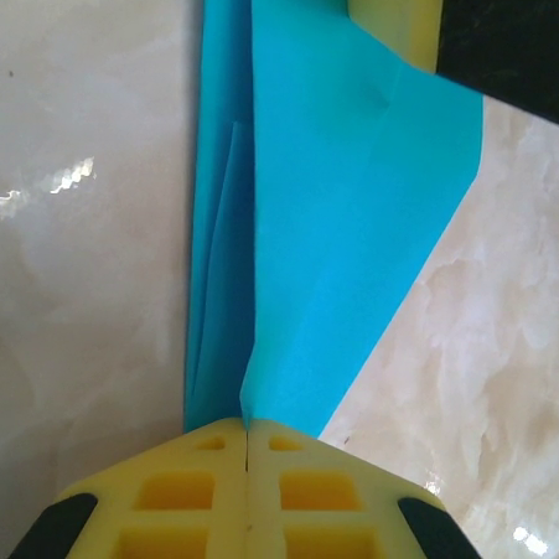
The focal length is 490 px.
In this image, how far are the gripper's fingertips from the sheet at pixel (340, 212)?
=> roughly 2.0 inches
